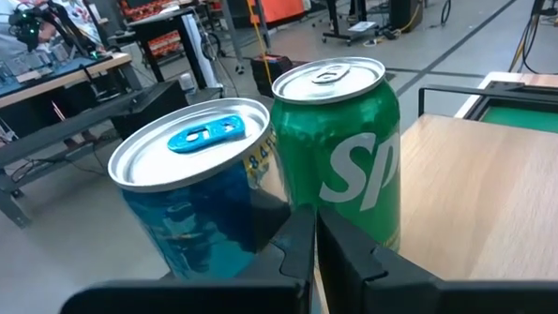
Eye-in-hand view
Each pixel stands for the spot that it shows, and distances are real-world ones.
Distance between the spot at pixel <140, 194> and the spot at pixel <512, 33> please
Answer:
About 419.6 centimetres apart.
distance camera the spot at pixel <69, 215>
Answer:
It's roughly 212.6 centimetres from the lens.
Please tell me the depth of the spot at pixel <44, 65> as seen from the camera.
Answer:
223.0 centimetres from the camera.
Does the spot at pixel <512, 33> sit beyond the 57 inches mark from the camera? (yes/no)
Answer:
Yes
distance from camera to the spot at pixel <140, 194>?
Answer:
Roughly 8.2 centimetres.
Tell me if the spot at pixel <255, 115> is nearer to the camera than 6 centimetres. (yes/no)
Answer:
No
